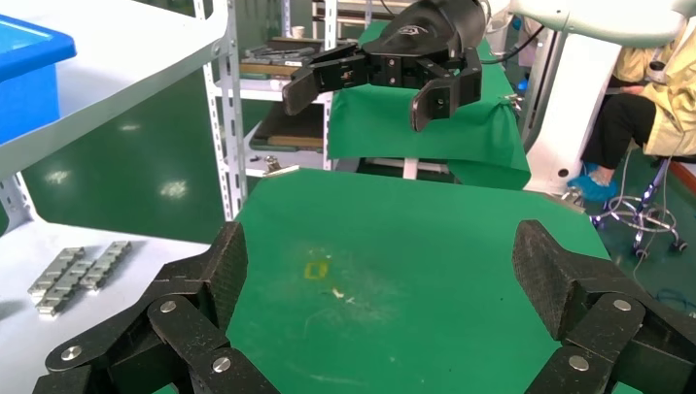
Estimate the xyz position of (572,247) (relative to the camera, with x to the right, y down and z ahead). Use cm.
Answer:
(36.0, 8.2, 67.5)

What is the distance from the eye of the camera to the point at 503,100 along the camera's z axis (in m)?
1.313

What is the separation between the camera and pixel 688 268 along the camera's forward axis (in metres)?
2.007

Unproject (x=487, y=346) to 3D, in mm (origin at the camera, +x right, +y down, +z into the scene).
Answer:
(166, 179, 498)

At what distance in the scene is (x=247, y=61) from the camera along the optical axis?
1720 mm

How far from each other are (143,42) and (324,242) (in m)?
0.361

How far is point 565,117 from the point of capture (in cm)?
181.3

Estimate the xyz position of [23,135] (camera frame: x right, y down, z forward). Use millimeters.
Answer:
(-219, -42, 284)

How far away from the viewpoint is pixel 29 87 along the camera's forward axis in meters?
0.292

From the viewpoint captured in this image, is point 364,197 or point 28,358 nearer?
point 28,358

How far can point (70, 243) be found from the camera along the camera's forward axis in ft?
2.367

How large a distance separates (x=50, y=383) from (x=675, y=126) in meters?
2.123

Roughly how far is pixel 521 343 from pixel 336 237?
0.978 ft

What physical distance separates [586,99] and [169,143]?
2.281m

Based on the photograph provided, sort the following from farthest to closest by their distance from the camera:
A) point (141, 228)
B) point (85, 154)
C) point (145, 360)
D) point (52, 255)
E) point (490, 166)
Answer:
point (85, 154) > point (141, 228) > point (490, 166) > point (52, 255) > point (145, 360)

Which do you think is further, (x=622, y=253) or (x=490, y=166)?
(x=622, y=253)

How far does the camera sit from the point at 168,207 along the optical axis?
2.087 meters

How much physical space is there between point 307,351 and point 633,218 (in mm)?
2414

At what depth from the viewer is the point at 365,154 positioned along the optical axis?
1.465 metres

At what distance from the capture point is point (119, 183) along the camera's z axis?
7.311 feet

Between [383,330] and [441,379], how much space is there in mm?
89

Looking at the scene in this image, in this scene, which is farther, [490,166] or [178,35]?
[490,166]

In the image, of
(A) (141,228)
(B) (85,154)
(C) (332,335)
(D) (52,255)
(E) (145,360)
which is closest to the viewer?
(E) (145,360)
